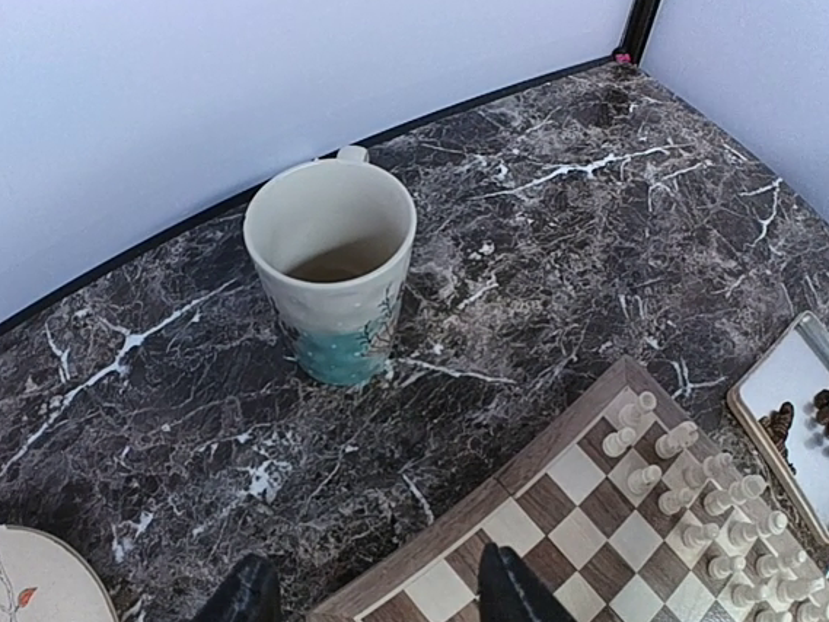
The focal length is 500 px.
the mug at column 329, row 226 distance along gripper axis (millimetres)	247
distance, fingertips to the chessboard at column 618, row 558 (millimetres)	248
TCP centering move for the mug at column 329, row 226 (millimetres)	left 28, up 7
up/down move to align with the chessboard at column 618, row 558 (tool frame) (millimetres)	down 160
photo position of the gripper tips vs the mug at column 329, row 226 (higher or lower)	lower
